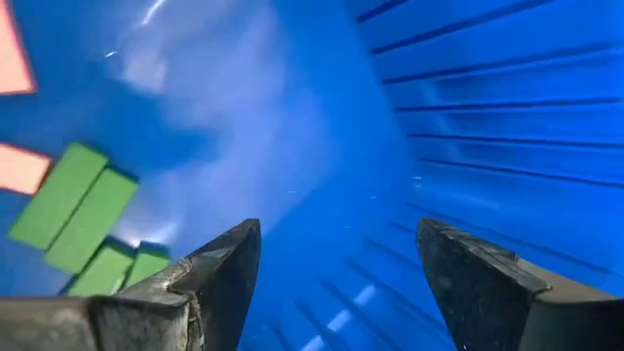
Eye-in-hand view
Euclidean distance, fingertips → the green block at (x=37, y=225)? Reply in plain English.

Distance from the claw tips to the green block at (x=37, y=225) is estimated at 8.6 inches.

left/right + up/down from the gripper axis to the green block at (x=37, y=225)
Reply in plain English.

The alignment correction needed for the green block at (x=37, y=225) in gripper coordinates is 7.6 inches to the left and 1.8 inches down.

